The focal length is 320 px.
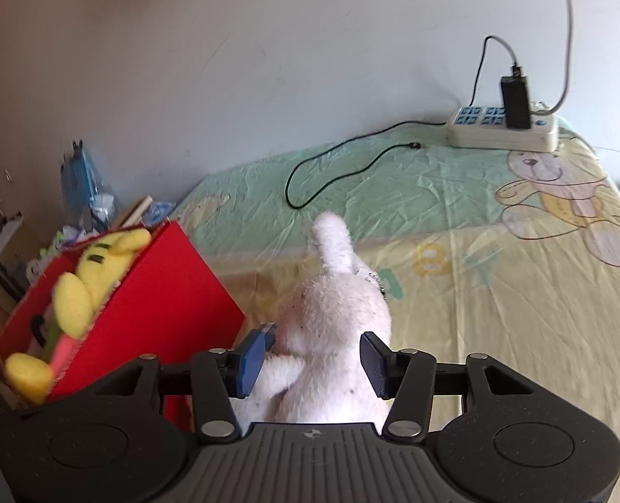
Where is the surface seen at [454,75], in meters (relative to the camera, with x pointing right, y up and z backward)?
(0.236, 0.292, -0.426)

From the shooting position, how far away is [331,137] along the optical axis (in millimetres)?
582

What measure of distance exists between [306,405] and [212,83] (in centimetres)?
62.3

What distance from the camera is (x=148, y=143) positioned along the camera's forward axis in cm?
72.0

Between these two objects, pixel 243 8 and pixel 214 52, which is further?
pixel 214 52

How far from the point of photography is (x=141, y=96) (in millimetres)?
621

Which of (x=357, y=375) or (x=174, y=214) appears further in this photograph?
(x=174, y=214)

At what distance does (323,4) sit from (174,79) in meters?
0.359

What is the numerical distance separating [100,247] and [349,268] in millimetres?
183

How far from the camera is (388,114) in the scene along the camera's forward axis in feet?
1.693

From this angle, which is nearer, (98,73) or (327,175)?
(327,175)

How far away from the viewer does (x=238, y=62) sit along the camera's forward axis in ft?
1.711

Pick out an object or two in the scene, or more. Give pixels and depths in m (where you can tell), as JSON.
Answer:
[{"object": "red box", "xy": [150, 306], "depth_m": 0.211}, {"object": "black charger", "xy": [516, 103], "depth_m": 0.300}, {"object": "white rabbit", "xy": [334, 323], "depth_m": 0.177}, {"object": "sheet", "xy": [504, 280], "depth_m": 0.226}, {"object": "black cable", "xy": [341, 178]}]

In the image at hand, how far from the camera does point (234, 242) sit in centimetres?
43.5

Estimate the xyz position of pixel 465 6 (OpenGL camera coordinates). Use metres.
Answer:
(0.237, 0.382, -0.336)

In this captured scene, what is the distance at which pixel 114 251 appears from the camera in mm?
199

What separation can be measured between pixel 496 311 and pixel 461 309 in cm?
2.9

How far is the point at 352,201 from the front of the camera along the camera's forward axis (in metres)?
0.400
